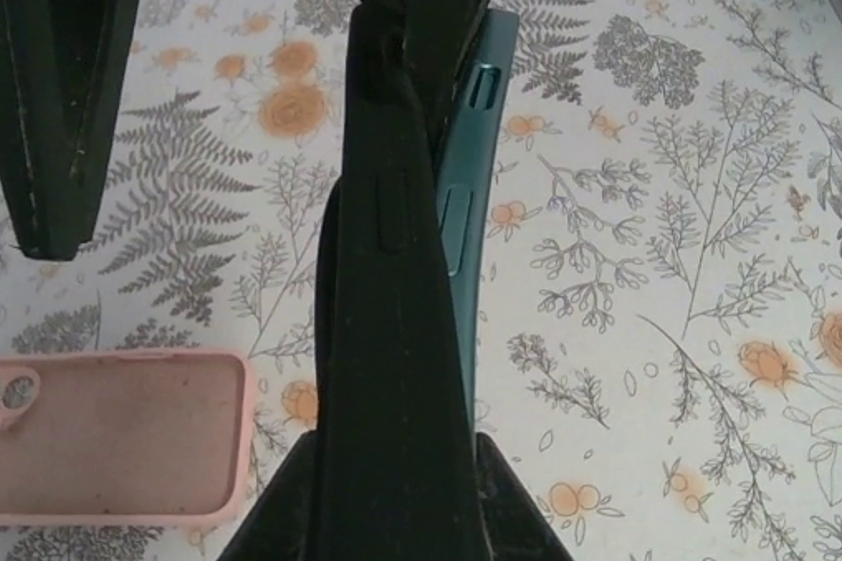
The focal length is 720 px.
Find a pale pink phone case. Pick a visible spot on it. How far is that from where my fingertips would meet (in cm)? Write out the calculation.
Where the fingertips would meet: pixel (388, 472), depth ~ 9.5 cm
Pale pink phone case: pixel (86, 439), depth ~ 32.4 cm
Forward = object depth - fingertip depth = 32.4 - 9.5 = 22.9 cm
Right of the fingertips ~ -13.3 cm
Down from the fingertips ~ 6.8 cm
Total distance = sqrt(forward**2 + right**2 + down**2) = sqrt(22.9**2 + (-13.3)**2 + 6.8**2) = 27.3 cm
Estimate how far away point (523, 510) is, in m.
0.07
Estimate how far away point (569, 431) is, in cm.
30.5
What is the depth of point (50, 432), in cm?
32.8
